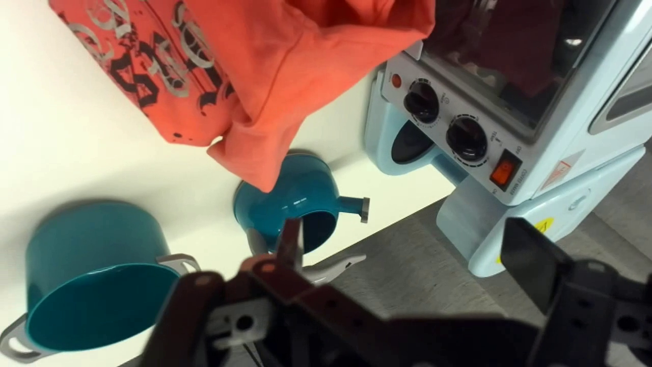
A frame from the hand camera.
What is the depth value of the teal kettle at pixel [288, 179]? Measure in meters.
0.400
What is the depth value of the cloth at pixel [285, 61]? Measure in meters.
0.178
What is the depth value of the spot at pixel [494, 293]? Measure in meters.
0.908
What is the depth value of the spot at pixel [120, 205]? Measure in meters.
0.337
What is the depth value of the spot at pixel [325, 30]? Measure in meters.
0.179
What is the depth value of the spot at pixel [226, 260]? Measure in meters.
0.500
